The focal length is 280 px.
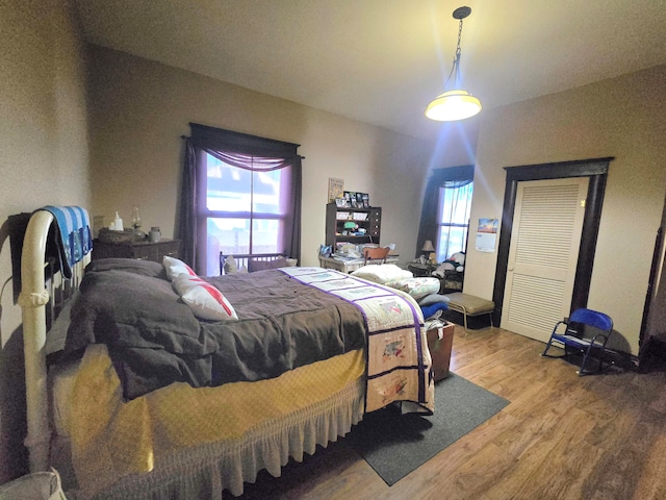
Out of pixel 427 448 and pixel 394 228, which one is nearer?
pixel 427 448

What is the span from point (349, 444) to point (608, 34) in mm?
3570

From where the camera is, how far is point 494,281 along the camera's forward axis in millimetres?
3766

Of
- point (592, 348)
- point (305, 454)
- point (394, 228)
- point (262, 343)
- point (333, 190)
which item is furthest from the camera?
point (394, 228)

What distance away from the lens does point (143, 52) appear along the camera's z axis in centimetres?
274

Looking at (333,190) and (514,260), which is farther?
(333,190)

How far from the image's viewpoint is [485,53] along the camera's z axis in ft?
8.18

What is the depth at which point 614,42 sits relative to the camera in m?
2.26

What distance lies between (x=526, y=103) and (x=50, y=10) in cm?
436

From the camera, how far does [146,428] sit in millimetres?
1036

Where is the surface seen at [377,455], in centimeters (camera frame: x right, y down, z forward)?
(26, 121, 163)

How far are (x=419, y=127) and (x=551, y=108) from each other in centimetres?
181

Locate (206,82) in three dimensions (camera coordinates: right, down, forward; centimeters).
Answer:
(-144, -190, 316)

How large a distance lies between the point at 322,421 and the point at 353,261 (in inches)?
100

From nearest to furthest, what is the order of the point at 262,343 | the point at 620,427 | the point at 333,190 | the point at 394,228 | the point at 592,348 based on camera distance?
the point at 262,343, the point at 620,427, the point at 592,348, the point at 333,190, the point at 394,228

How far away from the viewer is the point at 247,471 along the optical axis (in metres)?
1.36

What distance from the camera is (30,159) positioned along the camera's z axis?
3.85 feet

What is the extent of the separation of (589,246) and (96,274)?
166 inches

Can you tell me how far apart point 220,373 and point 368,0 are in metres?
2.50

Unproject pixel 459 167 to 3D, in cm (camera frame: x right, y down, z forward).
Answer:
(227, -148, 496)

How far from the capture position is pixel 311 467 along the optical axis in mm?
1543

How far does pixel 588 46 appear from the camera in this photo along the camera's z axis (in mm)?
2322

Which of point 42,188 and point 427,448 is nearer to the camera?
point 42,188
